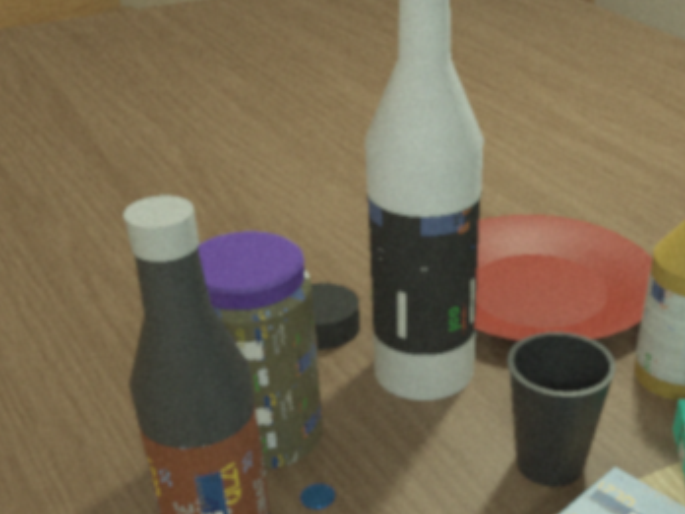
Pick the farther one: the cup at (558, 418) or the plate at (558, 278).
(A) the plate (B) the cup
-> (A)
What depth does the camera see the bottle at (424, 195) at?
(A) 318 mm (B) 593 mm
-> (B)
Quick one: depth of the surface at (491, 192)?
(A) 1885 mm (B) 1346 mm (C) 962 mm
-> (C)
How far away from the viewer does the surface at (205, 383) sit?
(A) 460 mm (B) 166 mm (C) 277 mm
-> (A)
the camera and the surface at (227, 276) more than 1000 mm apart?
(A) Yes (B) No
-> (B)
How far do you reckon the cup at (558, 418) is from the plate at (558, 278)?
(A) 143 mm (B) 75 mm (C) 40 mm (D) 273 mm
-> (D)
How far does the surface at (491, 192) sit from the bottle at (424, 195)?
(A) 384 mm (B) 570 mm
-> (A)
